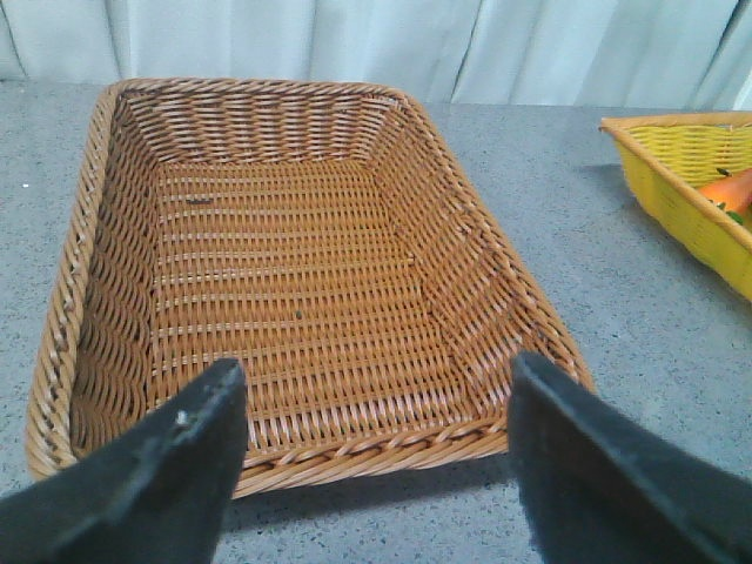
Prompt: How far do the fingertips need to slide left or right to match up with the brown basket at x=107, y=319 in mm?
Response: My estimate is 130 millimetres to the left.

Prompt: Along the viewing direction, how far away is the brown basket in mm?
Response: Roughly 287 millimetres from the viewpoint.

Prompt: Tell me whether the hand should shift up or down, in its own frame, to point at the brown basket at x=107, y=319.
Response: Shift down.

